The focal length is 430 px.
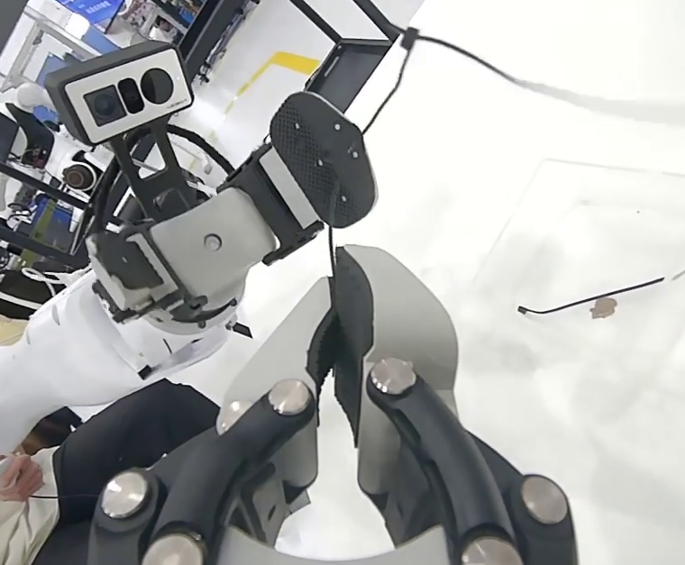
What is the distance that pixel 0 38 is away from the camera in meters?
0.75

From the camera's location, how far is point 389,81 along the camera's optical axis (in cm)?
49.0

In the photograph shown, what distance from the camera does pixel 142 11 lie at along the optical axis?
11.658 ft

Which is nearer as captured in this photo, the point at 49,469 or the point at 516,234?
the point at 516,234

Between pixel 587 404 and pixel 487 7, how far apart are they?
0.39 meters

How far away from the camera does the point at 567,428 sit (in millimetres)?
231

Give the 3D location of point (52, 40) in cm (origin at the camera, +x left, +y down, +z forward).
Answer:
(243.1, -199.3, 342.6)

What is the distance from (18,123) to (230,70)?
232.0cm

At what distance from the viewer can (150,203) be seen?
0.26m

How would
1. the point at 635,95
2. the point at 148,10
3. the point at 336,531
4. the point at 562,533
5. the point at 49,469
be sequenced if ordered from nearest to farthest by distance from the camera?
1. the point at 562,533
2. the point at 635,95
3. the point at 336,531
4. the point at 49,469
5. the point at 148,10

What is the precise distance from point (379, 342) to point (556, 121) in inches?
11.51

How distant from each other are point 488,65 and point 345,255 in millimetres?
354

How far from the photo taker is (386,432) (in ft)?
0.27

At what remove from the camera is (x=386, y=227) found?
1.315 feet

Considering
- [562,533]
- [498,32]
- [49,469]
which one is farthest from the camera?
[49,469]

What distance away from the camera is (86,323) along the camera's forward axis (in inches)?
13.31

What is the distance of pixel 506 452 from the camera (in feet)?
0.82

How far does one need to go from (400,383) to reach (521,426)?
199 millimetres

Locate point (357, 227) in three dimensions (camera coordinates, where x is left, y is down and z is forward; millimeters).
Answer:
(-13, -49, 431)

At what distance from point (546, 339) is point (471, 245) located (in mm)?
92

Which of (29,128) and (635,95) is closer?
(635,95)

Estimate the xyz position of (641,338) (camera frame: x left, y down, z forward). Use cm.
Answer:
(-15.3, 3.1, 22.0)

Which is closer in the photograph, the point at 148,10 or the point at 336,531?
the point at 336,531
